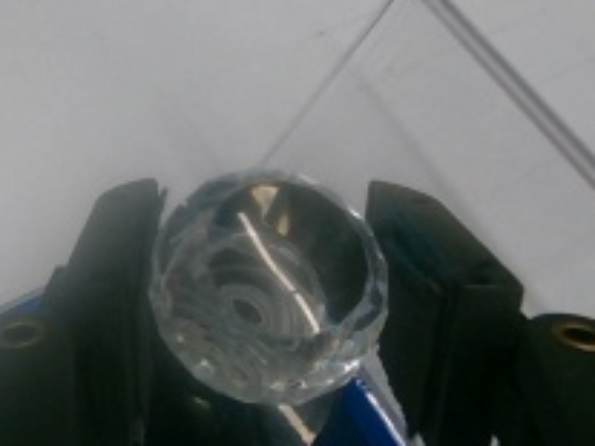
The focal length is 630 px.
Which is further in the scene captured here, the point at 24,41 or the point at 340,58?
the point at 340,58

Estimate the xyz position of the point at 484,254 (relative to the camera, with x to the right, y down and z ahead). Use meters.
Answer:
(0.024, 0.004, 0.086)

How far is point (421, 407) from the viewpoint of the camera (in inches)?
3.42

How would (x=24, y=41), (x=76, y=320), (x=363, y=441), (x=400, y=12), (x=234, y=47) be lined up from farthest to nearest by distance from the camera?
(x=400, y=12) > (x=234, y=47) > (x=24, y=41) > (x=363, y=441) > (x=76, y=320)

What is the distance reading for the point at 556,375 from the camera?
69mm

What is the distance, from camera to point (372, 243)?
9.0 centimetres

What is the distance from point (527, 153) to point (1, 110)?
196 millimetres

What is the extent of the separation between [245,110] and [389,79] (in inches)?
2.43

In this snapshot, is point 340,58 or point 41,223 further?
point 340,58

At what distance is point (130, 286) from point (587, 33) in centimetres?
27.5

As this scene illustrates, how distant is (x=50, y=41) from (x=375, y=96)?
126mm

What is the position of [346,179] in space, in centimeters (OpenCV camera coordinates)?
(1.6, -1.5, 22.8)

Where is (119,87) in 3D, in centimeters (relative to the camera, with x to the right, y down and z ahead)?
(-6.6, -5.0, 22.2)

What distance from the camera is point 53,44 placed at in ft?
0.734

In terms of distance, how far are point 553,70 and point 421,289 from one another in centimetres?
22.4

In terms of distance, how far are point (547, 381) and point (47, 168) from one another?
0.578 feet

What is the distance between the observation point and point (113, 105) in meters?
0.219

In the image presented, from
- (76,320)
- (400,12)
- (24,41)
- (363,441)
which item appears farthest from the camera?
(400,12)

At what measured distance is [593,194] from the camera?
0.252 m

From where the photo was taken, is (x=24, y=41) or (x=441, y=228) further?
(x=24, y=41)

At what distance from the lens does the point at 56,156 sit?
0.204 m

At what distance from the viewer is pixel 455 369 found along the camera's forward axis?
8.2cm

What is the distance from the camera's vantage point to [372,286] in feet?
0.287
